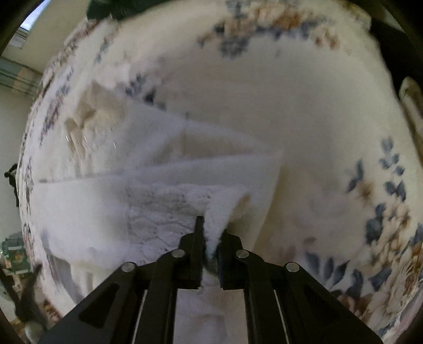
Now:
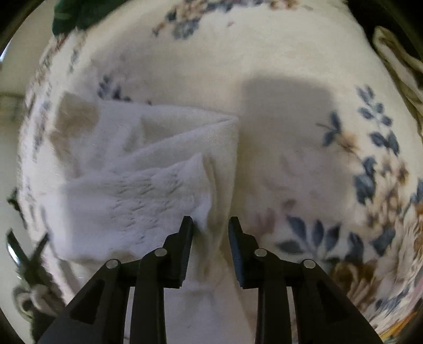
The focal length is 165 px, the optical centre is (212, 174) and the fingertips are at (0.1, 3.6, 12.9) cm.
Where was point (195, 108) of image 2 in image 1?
[242, 134]
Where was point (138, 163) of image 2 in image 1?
[170, 176]
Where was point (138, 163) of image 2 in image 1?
[169, 176]
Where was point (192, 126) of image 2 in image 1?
[235, 151]
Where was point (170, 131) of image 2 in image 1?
[211, 151]
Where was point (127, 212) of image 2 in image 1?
[151, 225]
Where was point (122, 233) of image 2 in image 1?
[139, 246]
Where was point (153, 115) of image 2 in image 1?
[194, 130]
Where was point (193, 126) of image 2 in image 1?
[237, 152]
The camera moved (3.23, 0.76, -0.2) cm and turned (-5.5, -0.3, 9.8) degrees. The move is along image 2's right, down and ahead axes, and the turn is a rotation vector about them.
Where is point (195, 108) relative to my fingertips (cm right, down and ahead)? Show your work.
Same point in image 1: (242, 134)
Lens distortion: small
With the camera's turn undone = (242, 134) rotated by (5.5, 0.3, -9.8) degrees = (235, 112)
Shift in x = 235 - 195 = 40 px
Pixels from centre = 235 - 212 = 23 px
Depth = (focal length * move right - pixels from centre * move ahead) / shift = (165 * 3.23 - 23 * (-0.2)) / 40 = (532.95 - (-4.6)) / 40 = 537.55 / 40 = 13.4 cm
Right of the camera ≈ -1.4 cm
Down from the camera ≈ -5.7 cm
From the fingertips = (right, down, depth) - fingertips = (-1.4, -5.7, 13.4) - (0.1, 3.6, 12.9) = (-1.5, -9.3, 0.5) cm
Is that point where the fingertips would close? no
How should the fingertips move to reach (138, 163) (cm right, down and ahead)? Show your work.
Same point in image 1: (170, 176)
Lens distortion: too large to triangulate
Depth ≈ 13.7 cm
Right of the camera ≈ -6.6 cm
Down from the camera ≈ -1.0 cm
From the fingertips = (right, down, depth) - fingertips = (-6.6, -1.0, 13.7) - (0.1, 3.6, 12.9) = (-6.7, -4.6, 0.8) cm
Is that point where the fingertips would close? no
